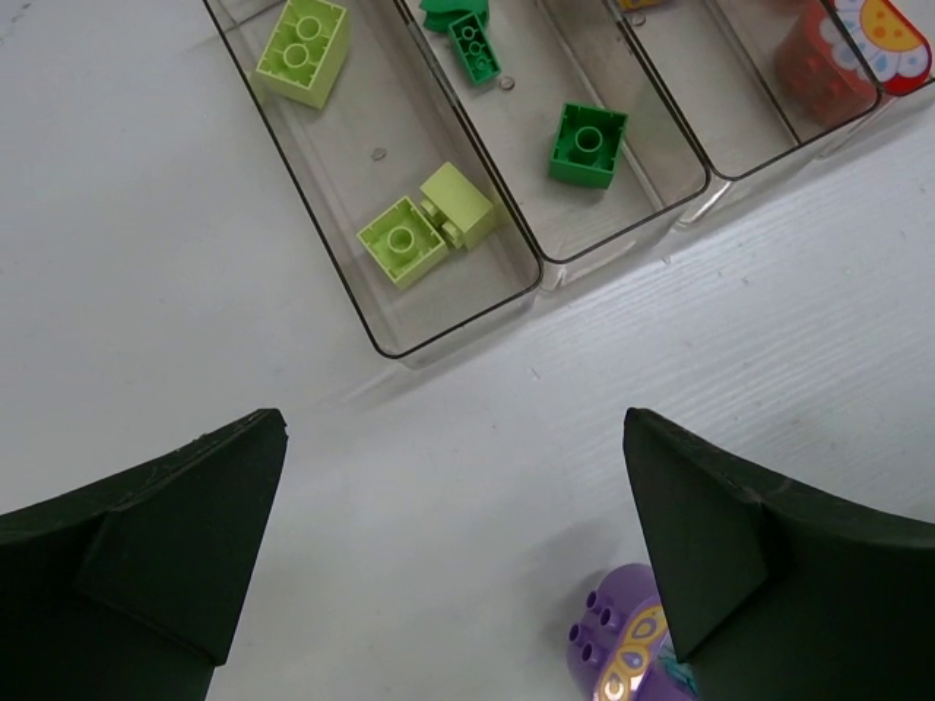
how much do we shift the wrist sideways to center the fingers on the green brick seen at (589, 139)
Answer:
Right by 6.5 cm.
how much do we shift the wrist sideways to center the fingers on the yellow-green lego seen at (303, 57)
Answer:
Left by 8.2 cm.
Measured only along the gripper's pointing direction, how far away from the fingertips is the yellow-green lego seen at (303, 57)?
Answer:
About 23.0 cm.
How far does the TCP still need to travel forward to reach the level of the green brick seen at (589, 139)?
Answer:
About 18.0 cm.
